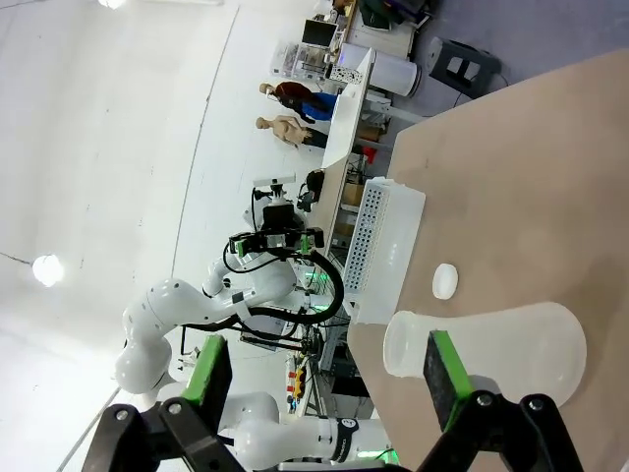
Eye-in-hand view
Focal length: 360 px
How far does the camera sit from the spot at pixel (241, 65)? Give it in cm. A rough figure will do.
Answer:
403cm
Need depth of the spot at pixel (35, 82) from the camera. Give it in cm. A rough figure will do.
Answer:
358cm
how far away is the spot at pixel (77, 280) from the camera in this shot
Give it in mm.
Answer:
4227mm
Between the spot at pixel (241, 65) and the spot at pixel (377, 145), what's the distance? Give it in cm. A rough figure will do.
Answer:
200cm
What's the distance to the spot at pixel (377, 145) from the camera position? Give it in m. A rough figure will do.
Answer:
3.81m
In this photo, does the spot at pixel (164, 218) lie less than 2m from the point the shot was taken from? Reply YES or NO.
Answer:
NO
